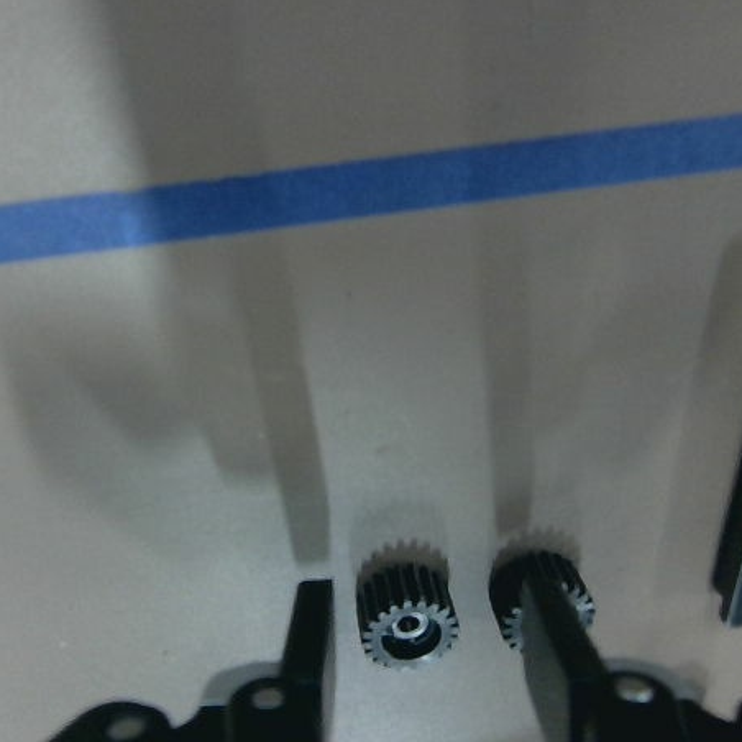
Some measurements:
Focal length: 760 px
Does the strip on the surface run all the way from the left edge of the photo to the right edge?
Yes, it does.
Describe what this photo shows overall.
Two small toothed metal gears sit on a pale surface near the dark fingers of a gripper. A strip of blue tape runs across the surface, and soft shadows fall over it. Part of a dark object shows at the right edge.
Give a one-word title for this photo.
Gears
